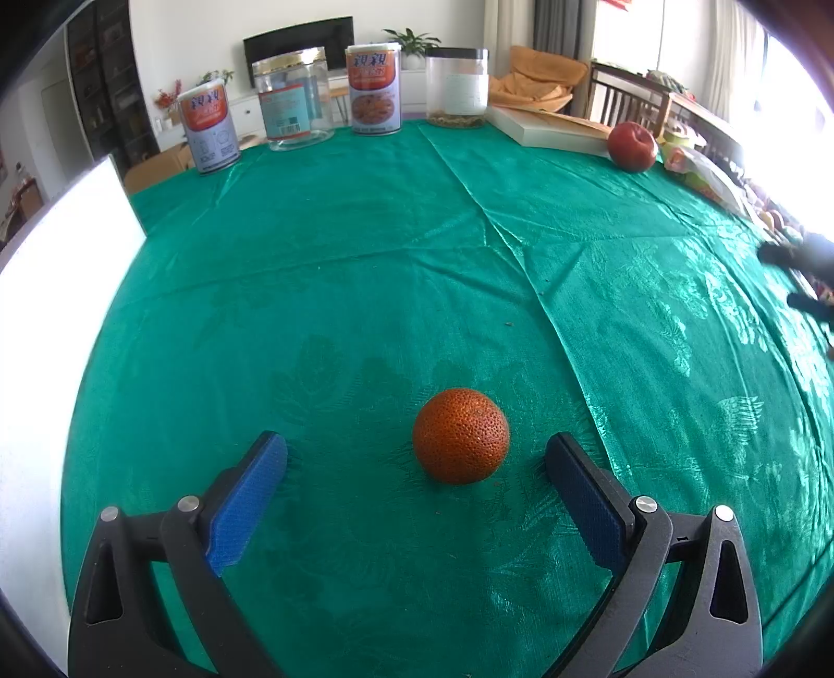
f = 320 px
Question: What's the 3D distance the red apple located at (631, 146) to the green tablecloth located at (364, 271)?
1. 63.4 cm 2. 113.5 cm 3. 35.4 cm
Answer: 3

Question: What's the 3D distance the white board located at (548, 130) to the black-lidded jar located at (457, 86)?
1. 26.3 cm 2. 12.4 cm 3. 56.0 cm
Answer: 2

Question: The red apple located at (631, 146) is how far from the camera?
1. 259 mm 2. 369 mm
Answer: 1

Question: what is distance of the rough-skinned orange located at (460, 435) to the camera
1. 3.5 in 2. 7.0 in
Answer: 1

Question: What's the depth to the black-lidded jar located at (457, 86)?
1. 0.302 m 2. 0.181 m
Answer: 1

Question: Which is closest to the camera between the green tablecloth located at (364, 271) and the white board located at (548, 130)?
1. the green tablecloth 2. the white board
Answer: 1

